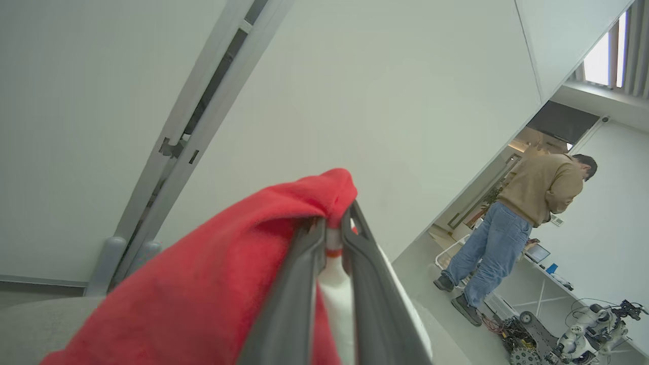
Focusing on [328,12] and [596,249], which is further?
[596,249]

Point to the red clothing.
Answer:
(203, 294)

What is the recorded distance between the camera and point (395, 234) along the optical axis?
41.30 inches

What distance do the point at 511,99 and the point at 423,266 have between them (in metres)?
1.957

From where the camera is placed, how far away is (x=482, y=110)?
0.832 metres

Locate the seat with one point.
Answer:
(36,324)

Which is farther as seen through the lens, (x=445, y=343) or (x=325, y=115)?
(x=445, y=343)

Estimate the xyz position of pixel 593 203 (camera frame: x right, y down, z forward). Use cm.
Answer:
(284.3, 21.9, 249.9)

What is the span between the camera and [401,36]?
21.77 inches

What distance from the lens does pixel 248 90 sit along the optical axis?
489 mm

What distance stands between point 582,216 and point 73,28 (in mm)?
3863

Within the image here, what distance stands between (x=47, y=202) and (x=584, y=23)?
154.9 cm

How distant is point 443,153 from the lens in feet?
2.854

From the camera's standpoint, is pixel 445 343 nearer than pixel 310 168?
No

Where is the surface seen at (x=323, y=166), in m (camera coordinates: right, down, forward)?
(-0.002, -0.041, 0.668)

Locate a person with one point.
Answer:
(522, 223)

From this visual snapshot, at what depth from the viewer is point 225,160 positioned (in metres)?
0.550

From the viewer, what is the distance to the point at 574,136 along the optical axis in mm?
2609

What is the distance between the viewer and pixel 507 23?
2.140 feet

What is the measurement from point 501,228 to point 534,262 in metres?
1.581
